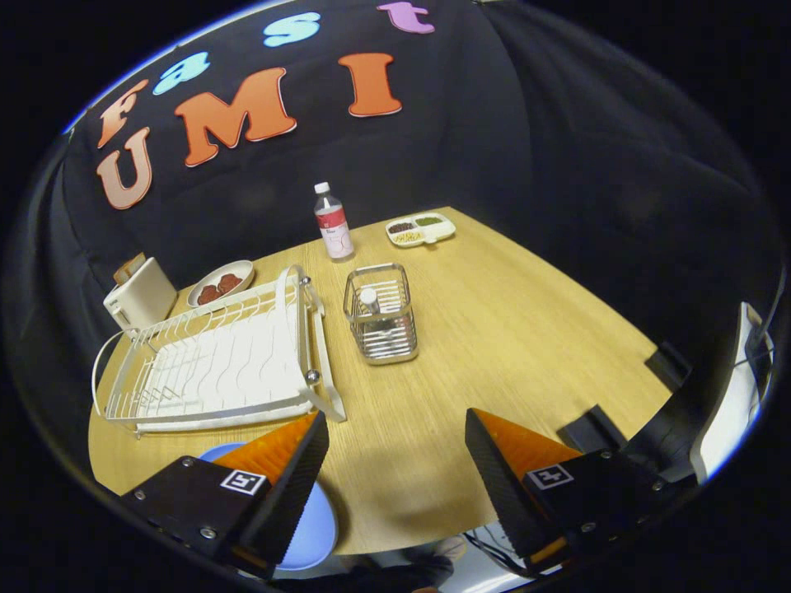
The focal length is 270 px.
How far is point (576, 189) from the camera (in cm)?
58.1
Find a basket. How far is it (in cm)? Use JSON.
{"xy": [382, 325], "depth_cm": 29.6}
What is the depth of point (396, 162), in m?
0.660
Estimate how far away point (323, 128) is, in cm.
54.8
